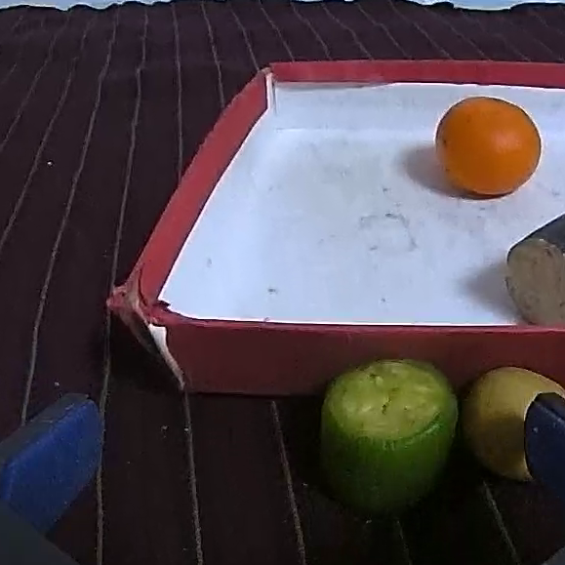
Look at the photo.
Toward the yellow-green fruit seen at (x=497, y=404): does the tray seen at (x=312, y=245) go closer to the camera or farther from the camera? Closer
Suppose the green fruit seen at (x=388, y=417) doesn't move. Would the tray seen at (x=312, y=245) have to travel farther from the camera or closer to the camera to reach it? Closer
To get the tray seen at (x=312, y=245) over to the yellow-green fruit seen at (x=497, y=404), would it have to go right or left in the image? Right
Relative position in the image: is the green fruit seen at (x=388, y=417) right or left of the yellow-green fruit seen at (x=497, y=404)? Left
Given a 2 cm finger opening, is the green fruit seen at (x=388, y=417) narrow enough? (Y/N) N
